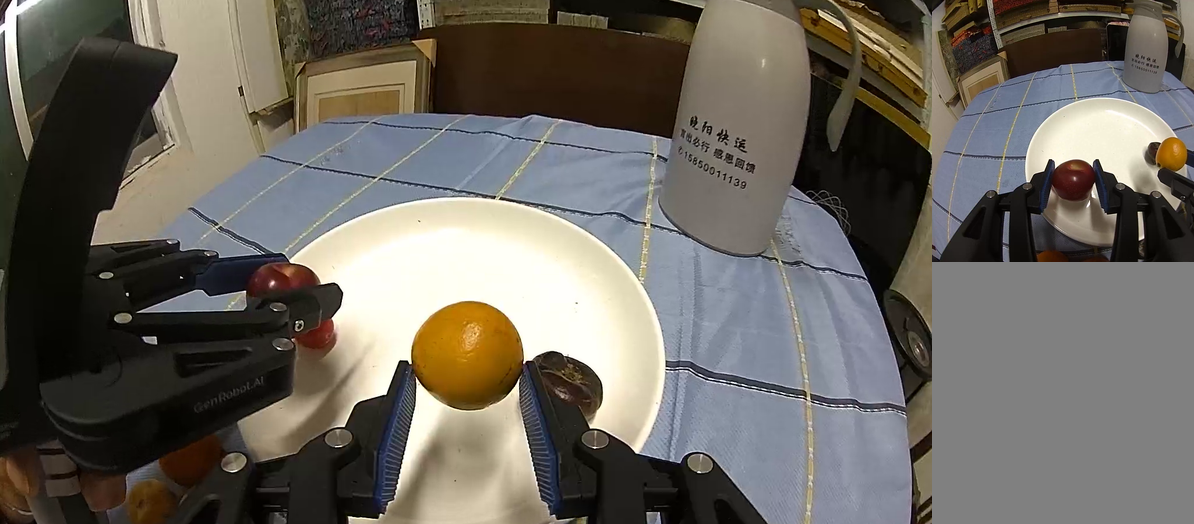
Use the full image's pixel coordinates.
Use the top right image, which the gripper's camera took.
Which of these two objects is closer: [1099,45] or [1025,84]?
[1025,84]

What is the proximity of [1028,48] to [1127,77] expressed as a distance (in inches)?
34.80

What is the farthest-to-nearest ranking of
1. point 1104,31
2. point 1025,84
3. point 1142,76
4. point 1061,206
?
point 1104,31, point 1025,84, point 1142,76, point 1061,206

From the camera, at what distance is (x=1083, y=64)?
0.474 meters

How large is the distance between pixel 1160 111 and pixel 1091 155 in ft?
0.723

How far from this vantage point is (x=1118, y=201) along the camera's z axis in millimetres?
62

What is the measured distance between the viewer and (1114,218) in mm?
120

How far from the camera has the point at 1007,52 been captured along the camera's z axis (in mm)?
832

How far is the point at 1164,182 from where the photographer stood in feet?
0.266

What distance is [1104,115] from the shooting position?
239 mm

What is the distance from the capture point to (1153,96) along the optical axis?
284 millimetres

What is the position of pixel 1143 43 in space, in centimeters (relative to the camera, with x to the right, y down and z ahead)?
(19.9, -22.8, 20.9)

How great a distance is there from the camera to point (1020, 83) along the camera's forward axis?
44.7 cm

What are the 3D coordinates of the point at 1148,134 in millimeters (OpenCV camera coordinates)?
(160, 7, 196)

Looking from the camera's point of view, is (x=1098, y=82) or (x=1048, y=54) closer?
(x=1098, y=82)

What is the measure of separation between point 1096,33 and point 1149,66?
82.2 cm

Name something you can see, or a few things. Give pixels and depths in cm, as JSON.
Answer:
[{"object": "orange", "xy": [1171, 154], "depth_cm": 8.0}, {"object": "dark red apple", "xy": [1073, 179], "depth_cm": 9.2}, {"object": "white plate", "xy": [1095, 125], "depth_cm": 23.1}]

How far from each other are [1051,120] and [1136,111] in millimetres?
170
